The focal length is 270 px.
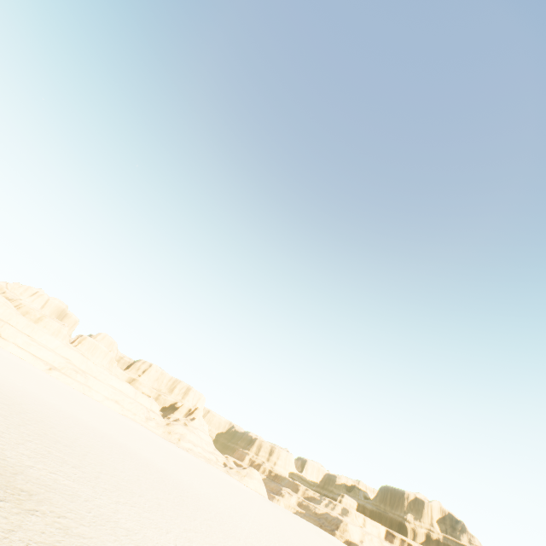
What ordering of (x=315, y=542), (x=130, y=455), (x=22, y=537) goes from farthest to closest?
(x=315, y=542), (x=130, y=455), (x=22, y=537)

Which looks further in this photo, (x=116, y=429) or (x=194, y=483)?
(x=116, y=429)

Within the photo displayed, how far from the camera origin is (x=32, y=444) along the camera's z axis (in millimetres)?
12422

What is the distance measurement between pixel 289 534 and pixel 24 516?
3756cm

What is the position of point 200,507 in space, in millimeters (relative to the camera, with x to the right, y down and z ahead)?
(-5189, 16660, 19422)

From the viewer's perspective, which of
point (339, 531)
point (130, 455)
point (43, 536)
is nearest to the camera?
point (43, 536)

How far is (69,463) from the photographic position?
12641 mm

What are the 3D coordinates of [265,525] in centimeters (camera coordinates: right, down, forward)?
(-78, 2707, 2931)

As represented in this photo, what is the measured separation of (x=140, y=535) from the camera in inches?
373

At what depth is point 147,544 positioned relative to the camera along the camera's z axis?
9062 mm

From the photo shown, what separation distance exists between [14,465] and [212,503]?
20161mm

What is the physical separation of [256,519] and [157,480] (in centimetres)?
1582

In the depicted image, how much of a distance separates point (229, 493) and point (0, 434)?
38.4 meters

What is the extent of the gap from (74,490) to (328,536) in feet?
252

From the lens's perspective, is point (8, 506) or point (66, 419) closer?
point (8, 506)

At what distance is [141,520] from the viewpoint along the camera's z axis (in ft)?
35.4

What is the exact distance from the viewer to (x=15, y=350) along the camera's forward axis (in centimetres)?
6800

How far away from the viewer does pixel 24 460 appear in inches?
399

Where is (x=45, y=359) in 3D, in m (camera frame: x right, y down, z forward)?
(-60.43, 23.02, 72.56)

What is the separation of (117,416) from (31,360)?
27.5 m

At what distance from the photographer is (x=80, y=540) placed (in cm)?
715

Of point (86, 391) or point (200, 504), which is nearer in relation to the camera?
point (200, 504)

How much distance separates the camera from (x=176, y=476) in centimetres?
2711
